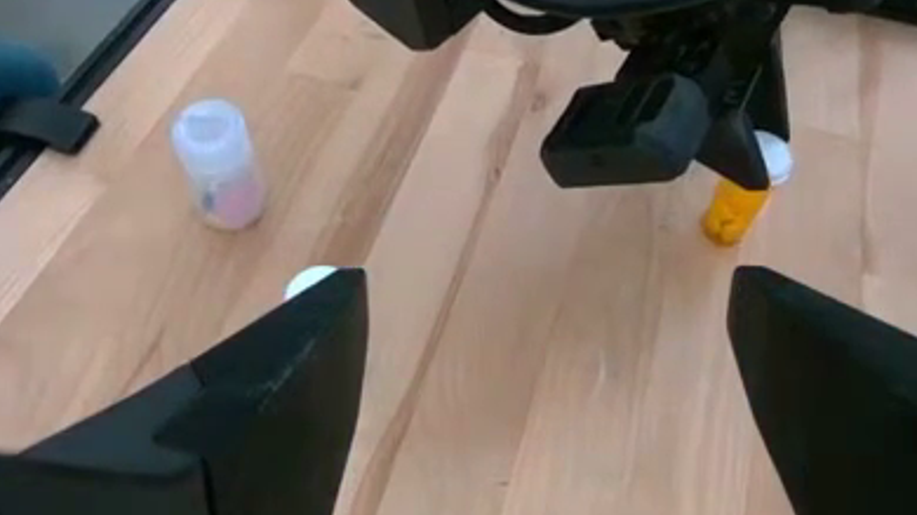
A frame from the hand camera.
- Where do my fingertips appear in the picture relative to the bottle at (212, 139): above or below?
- below
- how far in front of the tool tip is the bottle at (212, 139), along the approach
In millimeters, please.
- ~217 millimeters
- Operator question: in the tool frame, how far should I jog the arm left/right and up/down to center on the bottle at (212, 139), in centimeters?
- left by 12.4 centimeters and down by 5.0 centimeters
